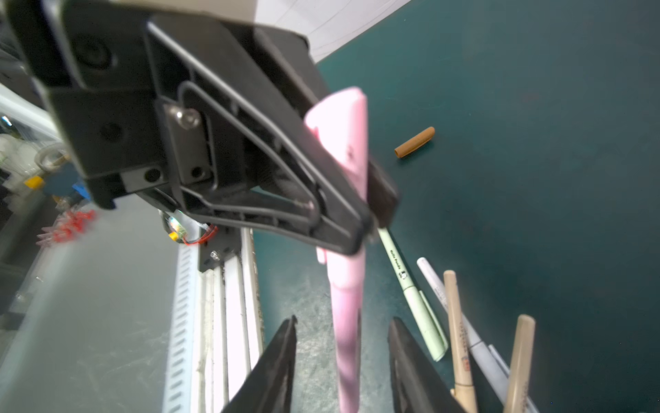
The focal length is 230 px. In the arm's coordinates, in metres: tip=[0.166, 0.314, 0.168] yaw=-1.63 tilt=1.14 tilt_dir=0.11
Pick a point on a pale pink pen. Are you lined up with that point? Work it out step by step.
Pale pink pen: at (335, 119)
Going straight down, the gripper lands at: (339, 332)
Gap right in the picture ≈ 0.023 m
Gap up in the picture ≈ 0.033 m
Picture right, in the arm's axes = (cos(yaw), sin(yaw)) = (cos(-1.63), sin(-1.63)) = (-0.059, -0.998)
Picture up, in the arm's axes = (-sin(yaw), cos(yaw)) = (0.998, -0.059)
Move = gap right · picture right + gap up · picture up = 0.023 · (-0.059, -0.998) + 0.033 · (0.998, -0.059) = (0.032, -0.025) m
Goal = tip + move = (0.166, 0.314) + (0.032, -0.025) = (0.198, 0.289) m
Distance to move = √(0.032² + (-0.025)²) = 0.041 m
Lined up (within 0.02 m)? 0.041 ≥ 0.02, so no
